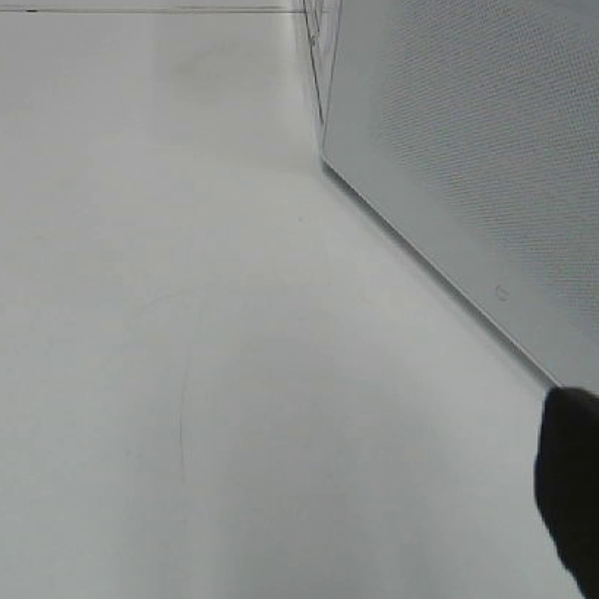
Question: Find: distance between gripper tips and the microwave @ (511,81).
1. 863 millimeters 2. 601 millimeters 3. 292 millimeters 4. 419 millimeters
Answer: 3

